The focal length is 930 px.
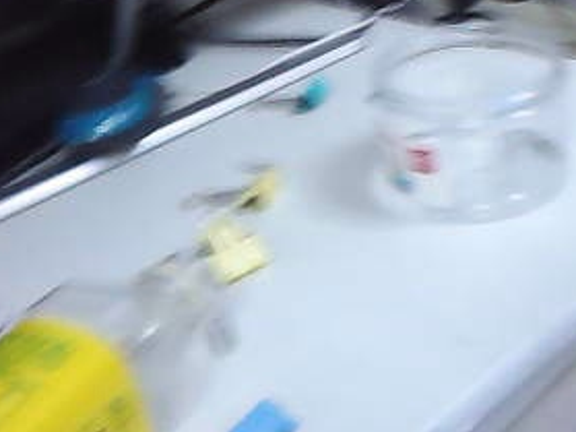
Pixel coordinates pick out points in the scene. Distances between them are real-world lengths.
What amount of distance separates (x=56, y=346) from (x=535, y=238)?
0.217 metres

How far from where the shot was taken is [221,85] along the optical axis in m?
0.650

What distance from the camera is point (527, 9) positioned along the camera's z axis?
2.496ft

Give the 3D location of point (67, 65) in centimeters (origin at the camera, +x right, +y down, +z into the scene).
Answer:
(-14.0, -9.8, 62.4)

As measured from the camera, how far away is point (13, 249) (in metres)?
0.516

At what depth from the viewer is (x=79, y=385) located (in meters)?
0.330

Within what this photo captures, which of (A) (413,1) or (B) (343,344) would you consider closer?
(B) (343,344)

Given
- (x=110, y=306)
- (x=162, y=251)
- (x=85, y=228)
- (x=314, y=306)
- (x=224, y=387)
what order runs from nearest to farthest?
(x=110, y=306) < (x=224, y=387) < (x=314, y=306) < (x=162, y=251) < (x=85, y=228)

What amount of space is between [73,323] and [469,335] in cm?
15.4

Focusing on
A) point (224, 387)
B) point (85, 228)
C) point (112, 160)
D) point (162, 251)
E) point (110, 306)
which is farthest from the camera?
point (112, 160)

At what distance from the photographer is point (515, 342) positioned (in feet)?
1.231

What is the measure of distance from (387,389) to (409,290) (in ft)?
0.204

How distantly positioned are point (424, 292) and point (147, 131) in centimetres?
23.7

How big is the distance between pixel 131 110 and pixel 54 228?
0.083 meters

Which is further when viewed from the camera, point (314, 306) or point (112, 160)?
point (112, 160)

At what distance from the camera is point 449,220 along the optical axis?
45.9 centimetres

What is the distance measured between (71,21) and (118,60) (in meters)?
0.042

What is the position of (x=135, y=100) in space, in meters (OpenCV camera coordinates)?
(-0.089, -0.069, 0.568)

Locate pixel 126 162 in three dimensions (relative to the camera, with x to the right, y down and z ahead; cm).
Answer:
(-9.5, -3.3, 57.7)

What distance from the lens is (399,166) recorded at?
469 millimetres

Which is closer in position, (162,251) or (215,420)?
(215,420)

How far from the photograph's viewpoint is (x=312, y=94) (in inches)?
23.46

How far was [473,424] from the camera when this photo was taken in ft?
1.190
